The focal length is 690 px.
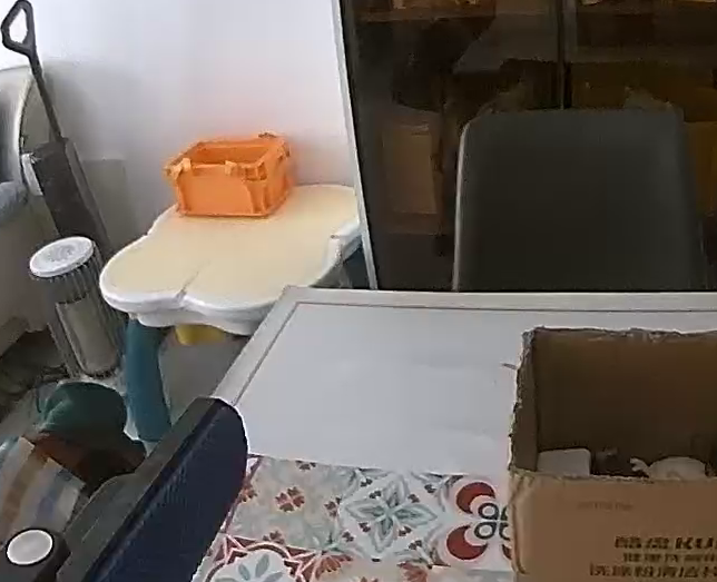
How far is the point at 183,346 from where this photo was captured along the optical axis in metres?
1.67

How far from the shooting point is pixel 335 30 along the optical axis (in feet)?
4.16

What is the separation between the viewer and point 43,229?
2.01 m

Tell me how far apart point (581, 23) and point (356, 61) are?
0.45 meters

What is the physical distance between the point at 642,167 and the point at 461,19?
49.0 cm

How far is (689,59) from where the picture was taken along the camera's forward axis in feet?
3.82

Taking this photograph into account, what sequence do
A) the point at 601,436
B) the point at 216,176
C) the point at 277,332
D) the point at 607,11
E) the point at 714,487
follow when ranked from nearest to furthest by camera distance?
the point at 714,487
the point at 601,436
the point at 277,332
the point at 607,11
the point at 216,176

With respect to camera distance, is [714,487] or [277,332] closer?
[714,487]

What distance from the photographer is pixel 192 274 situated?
1516mm

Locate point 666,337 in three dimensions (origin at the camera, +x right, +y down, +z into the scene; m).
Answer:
(0.220, 0.038, 0.459)

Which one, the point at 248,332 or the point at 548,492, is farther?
the point at 248,332

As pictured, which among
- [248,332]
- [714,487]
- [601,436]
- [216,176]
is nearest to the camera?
[714,487]

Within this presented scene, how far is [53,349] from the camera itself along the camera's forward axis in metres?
2.14

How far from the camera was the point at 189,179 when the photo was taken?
1.72 metres

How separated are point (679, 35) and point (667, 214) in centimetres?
42.1

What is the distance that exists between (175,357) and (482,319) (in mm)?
1133

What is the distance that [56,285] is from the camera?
1.58m

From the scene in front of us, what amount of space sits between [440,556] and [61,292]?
1.37 m

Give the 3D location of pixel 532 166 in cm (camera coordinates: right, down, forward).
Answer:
(27.3, -19.6, 104.1)

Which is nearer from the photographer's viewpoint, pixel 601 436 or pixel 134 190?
pixel 601 436

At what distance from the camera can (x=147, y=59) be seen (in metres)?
1.84

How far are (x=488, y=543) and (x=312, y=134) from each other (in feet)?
4.69

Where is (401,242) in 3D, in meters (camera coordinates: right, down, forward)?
(0.095, -0.109, 1.525)
